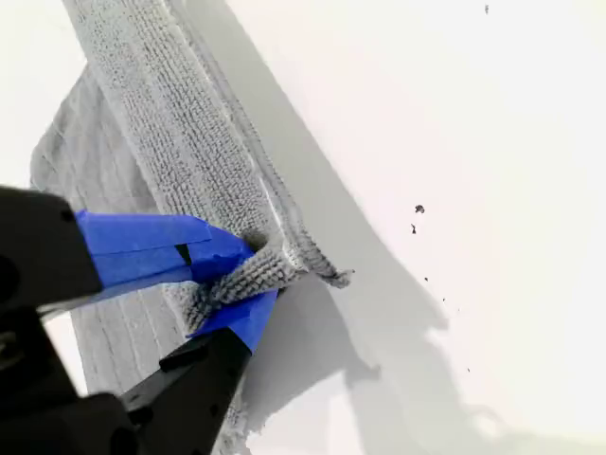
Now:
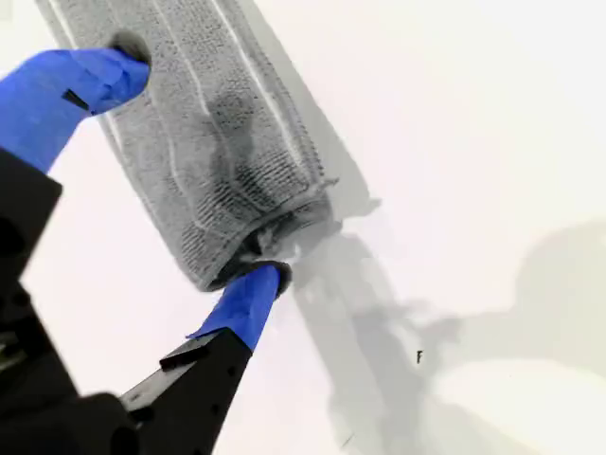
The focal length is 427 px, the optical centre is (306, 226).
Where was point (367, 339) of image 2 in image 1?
out of view
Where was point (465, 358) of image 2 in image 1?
out of view
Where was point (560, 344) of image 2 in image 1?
out of view
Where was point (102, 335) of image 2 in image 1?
out of view
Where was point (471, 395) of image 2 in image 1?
out of view
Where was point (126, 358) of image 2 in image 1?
out of view
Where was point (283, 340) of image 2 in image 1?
out of view
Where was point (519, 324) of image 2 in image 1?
out of view
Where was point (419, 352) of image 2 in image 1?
out of view
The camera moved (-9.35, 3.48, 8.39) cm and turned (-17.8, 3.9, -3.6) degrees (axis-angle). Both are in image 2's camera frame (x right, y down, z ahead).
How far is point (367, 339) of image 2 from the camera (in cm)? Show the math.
In image 1: out of view, so can't triangulate
Estimated depth: about 18.5 cm
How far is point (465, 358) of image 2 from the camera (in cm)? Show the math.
In image 1: out of view, so can't triangulate
Estimated depth: about 16.5 cm
